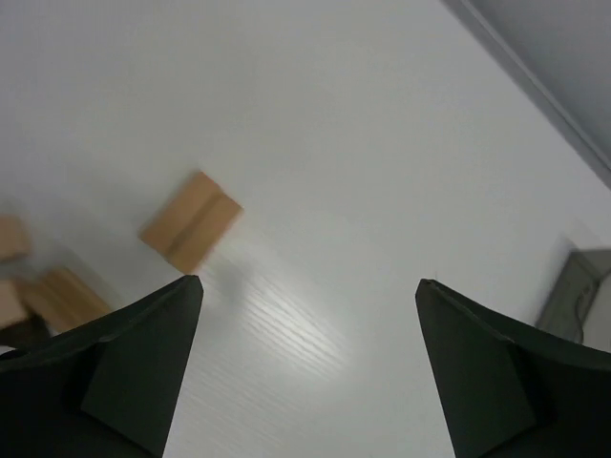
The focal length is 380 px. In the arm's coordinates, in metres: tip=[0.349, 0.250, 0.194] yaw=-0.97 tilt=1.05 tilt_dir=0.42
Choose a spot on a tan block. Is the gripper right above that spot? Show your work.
Tan block: at (15, 245)
Going straight down, the gripper lands at: (240, 294)
Error right in the image ~ -0.174 m
Error up in the image ~ 0.037 m
Image right, in the arm's axes = (cos(yaw), sin(yaw)) = (cos(-0.97), sin(-0.97)) = (0.565, -0.825)
Image up, in the arm's axes = (-sin(yaw), cos(yaw)) = (0.825, 0.565)
Move = error right * image right + error up * image up = -0.174 * (0.565, -0.825) + 0.037 * (0.825, 0.565) = (-0.068, 0.164) m
Goal = tip + move = (0.349, 0.250) + (-0.068, 0.164) = (0.281, 0.414) m
Length of the move = sqrt((-0.068)**2 + 0.164**2) = 0.178 m
Lined up (within 0.02 m)? 0.178 >= 0.02, so no
